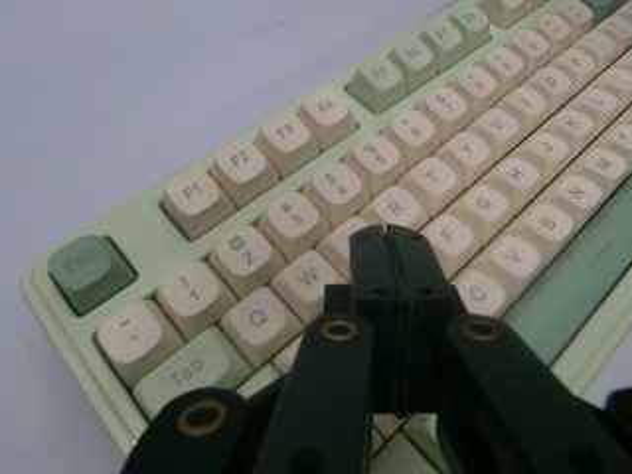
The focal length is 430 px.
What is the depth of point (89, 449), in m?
0.132
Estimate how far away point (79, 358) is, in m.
0.119
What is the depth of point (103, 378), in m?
0.116
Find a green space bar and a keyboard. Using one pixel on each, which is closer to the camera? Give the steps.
Green space bar: at (548, 315), depth ≈ 12.7 cm
Keyboard: at (530, 133), depth ≈ 17.1 cm
Comparison: 12.7 < 17.1
Closer: green space bar
